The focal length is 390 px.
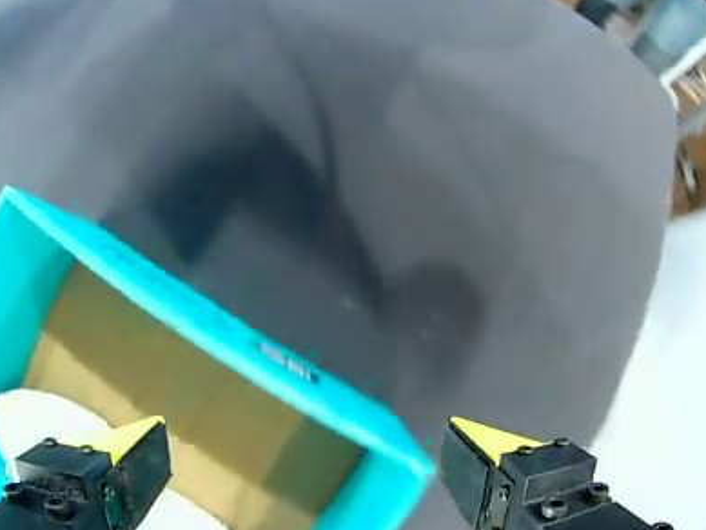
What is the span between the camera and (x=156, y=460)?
89mm

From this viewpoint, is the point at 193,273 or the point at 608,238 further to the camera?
the point at 608,238

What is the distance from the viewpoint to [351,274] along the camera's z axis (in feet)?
1.150

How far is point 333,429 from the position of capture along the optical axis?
1.057ft

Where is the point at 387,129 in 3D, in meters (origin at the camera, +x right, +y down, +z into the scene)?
(0.038, -0.139, 0.378)

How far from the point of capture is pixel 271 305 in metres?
0.341

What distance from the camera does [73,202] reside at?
0.345m

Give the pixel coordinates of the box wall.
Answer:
(276, 362)

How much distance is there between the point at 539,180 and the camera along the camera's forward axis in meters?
0.383

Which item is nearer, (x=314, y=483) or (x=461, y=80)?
(x=314, y=483)

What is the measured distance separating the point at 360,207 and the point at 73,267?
0.307 meters

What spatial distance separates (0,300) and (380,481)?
362mm

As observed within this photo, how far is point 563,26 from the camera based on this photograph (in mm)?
434

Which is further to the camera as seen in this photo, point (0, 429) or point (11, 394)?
point (11, 394)

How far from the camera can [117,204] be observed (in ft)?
1.140

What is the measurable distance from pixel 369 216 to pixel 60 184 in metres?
0.358

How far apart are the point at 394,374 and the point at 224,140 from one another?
0.286 metres

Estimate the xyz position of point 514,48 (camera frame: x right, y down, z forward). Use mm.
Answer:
(219, -282, 415)
